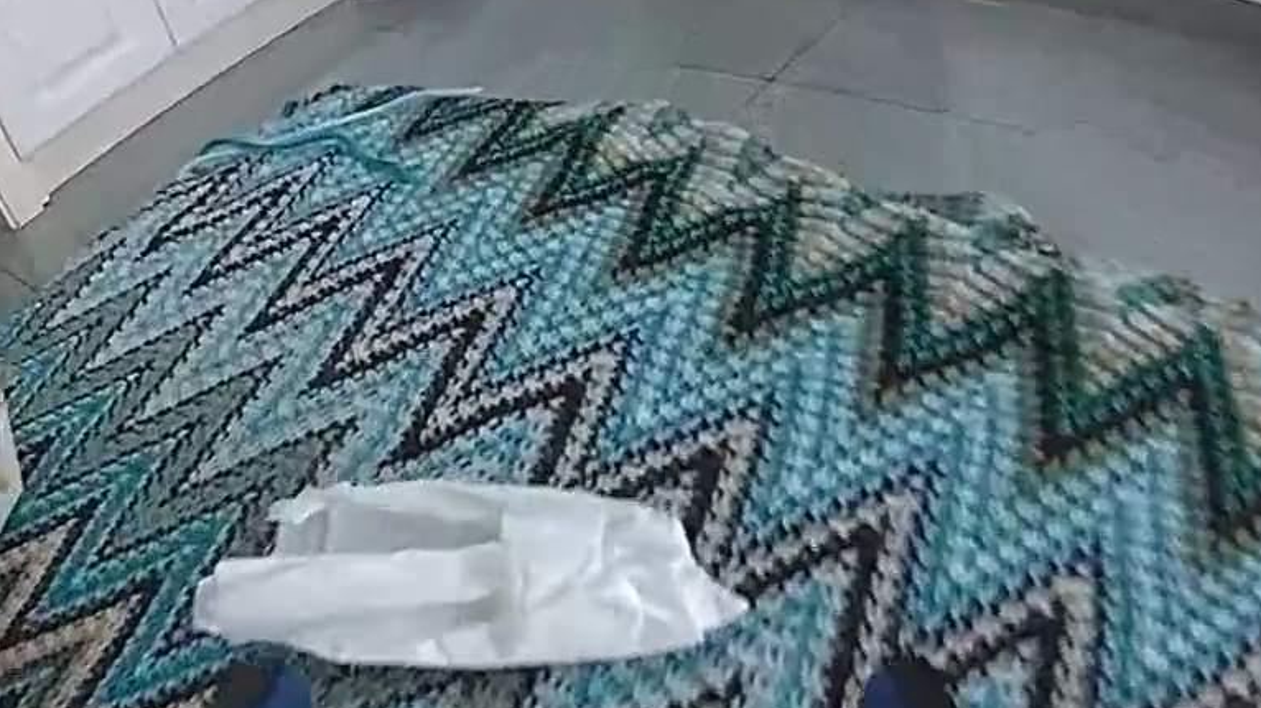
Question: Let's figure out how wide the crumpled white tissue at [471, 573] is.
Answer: 0.04 m

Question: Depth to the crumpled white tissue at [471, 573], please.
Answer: 0.20 m

